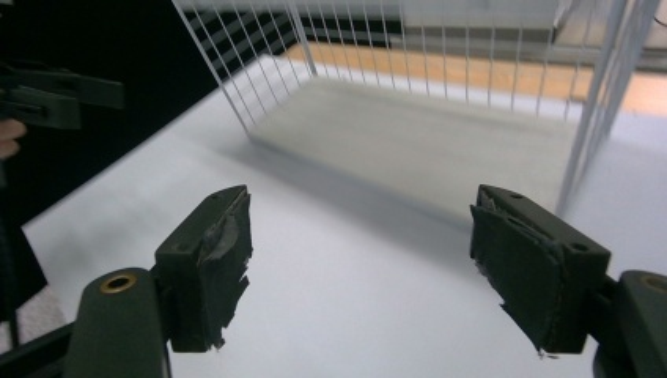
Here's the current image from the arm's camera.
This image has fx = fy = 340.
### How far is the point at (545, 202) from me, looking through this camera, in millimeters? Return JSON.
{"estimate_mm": 280}

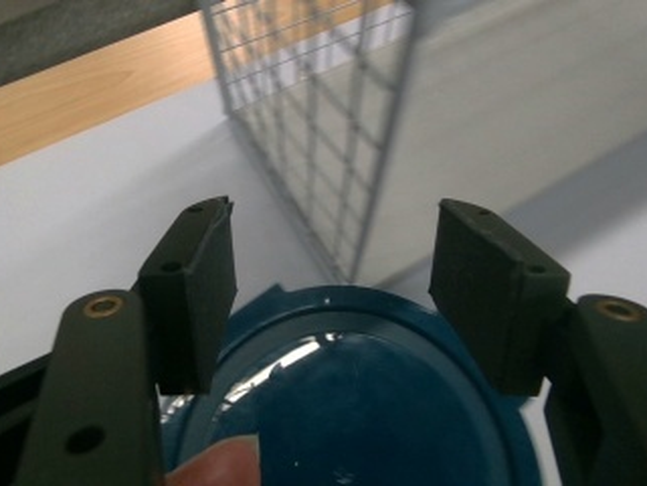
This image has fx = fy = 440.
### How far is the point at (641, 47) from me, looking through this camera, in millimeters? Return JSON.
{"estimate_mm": 336}

